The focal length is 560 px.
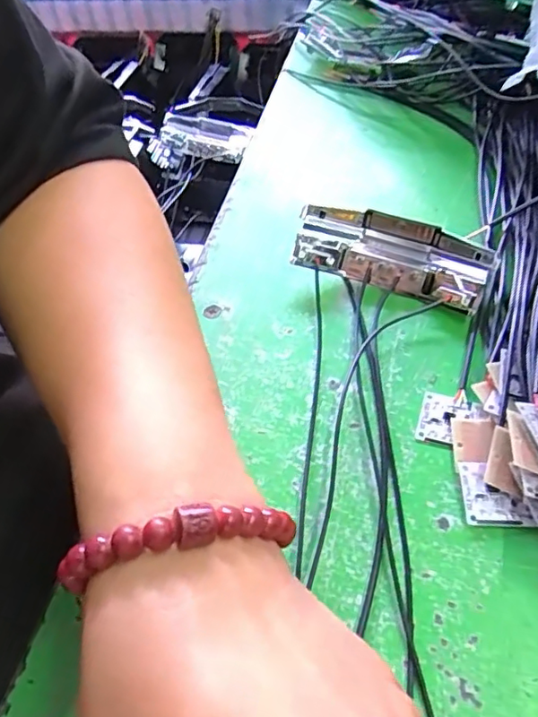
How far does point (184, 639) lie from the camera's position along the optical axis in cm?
12.7

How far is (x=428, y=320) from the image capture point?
0.28m

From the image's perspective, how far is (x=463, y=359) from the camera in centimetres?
26.3

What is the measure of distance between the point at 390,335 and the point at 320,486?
8.5 centimetres

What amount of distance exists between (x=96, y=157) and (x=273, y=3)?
2.204 ft

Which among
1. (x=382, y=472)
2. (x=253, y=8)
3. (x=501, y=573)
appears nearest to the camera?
(x=501, y=573)

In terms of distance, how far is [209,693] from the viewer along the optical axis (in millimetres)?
121

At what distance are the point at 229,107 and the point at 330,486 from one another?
0.47 meters

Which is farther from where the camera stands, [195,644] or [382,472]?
[382,472]

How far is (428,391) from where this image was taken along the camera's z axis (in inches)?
10.01

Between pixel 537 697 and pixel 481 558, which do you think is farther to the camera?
pixel 481 558

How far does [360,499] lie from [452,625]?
55 mm

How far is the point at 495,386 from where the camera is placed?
0.804ft

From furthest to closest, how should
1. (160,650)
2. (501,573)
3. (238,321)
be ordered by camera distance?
(238,321) → (501,573) → (160,650)

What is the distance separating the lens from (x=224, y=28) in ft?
2.78

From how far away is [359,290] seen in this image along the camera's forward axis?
0.971 ft

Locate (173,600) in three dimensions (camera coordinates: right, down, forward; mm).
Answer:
(-22, 56, 132)

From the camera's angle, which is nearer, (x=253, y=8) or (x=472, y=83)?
(x=472, y=83)

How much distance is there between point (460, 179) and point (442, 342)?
16.3 centimetres

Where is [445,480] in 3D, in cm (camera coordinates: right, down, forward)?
(7.1, 4.9, 22.8)

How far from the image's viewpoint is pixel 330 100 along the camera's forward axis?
0.43 metres

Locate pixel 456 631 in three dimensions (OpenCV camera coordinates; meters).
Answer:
(0.065, 0.095, 0.196)

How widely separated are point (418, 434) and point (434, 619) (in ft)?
0.24
